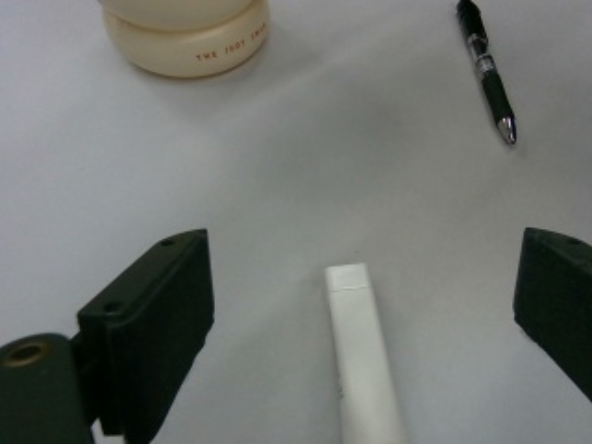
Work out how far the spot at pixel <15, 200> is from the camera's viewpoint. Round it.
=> 22 cm.
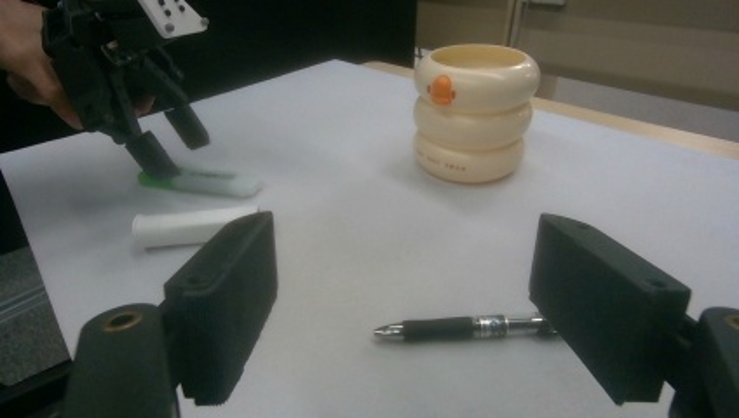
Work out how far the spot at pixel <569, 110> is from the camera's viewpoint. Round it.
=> 51 cm.
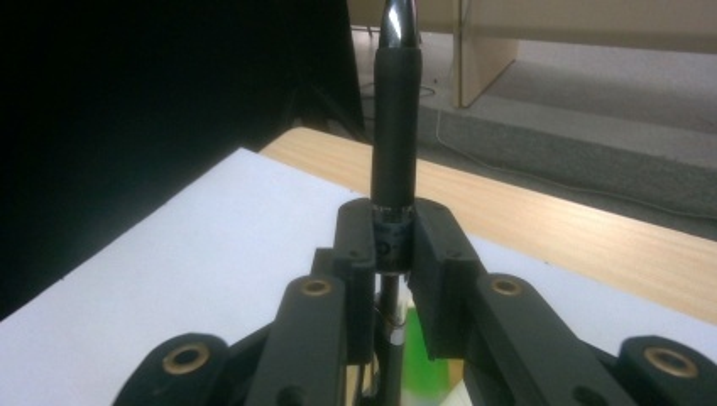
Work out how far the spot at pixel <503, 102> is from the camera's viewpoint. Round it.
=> 171 cm.
